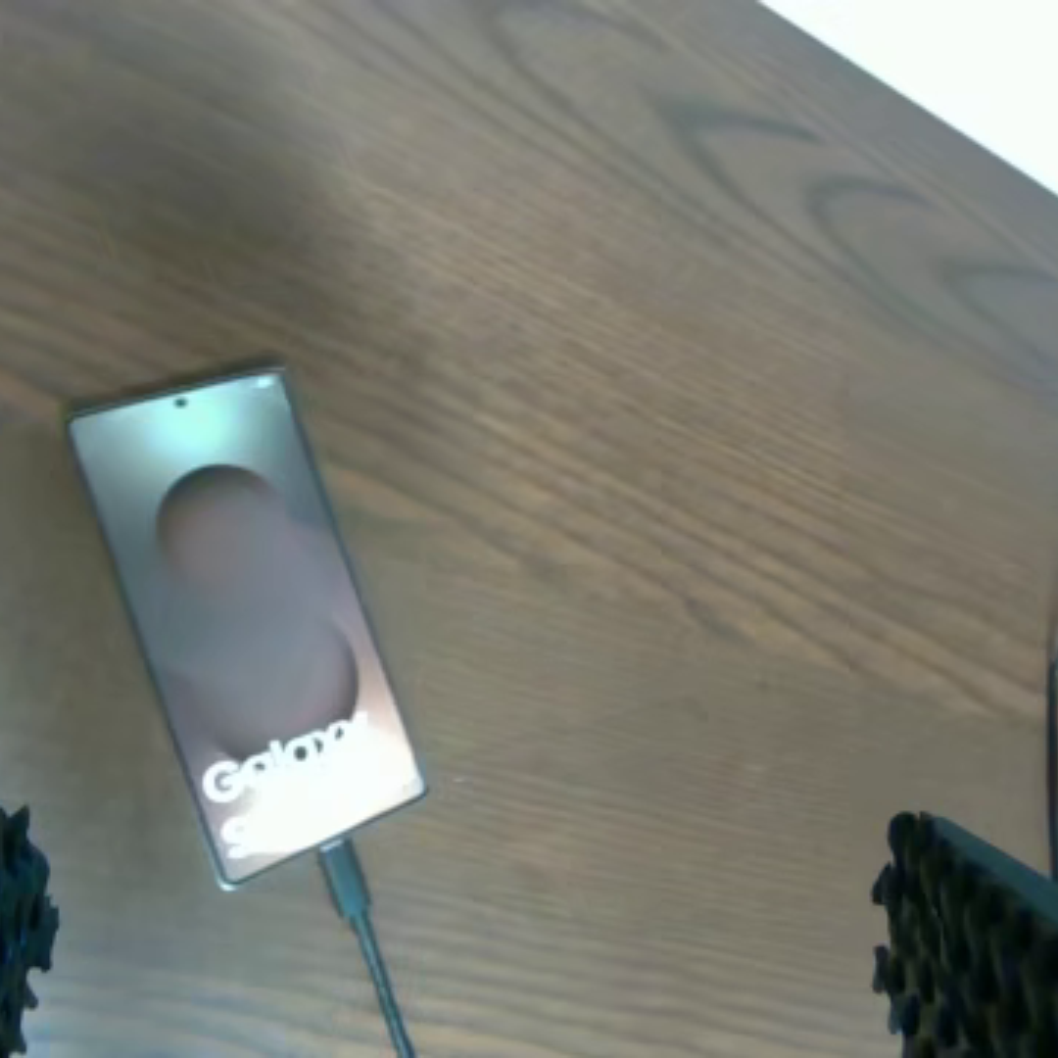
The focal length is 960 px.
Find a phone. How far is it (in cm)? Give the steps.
Pixel: (301, 762)
Endpoints: (174, 392), (325, 841)
Size in the image = sqrt((325 - 174)^2 + (841 - 392)^2) = 474 px
True size: about 16.0 cm
Depth = focal length * true size / size in the image = 960 * 16.0 / 474 = 32.4 cm
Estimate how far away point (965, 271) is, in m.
0.560
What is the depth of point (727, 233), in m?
0.473
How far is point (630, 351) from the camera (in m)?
0.431
